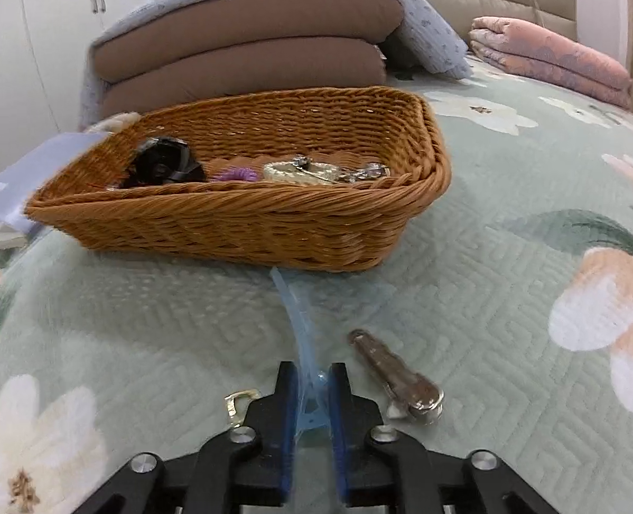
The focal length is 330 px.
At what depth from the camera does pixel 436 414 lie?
0.108 metres

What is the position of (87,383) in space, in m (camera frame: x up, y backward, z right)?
(-0.064, -0.131, -0.122)

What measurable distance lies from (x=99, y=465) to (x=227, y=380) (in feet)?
0.251

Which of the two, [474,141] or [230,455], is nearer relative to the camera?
[230,455]

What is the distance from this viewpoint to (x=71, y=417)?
11.5cm

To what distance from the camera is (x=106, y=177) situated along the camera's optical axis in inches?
9.89

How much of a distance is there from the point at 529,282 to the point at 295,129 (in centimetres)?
21.9

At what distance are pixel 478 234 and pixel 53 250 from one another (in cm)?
36.1

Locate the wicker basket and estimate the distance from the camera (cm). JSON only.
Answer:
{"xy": [262, 234], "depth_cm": 15.2}

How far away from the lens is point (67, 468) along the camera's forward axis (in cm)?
9.4

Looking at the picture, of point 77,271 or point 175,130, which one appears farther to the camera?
point 175,130

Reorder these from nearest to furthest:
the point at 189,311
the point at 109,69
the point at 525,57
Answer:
the point at 189,311 → the point at 109,69 → the point at 525,57

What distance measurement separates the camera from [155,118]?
29.3 centimetres

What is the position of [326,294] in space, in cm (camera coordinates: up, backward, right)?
(-1.9, -16.4, 0.5)

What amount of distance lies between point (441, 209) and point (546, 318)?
10.4cm

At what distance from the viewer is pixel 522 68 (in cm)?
82.1

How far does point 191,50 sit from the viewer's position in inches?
19.77

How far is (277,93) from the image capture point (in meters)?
0.263
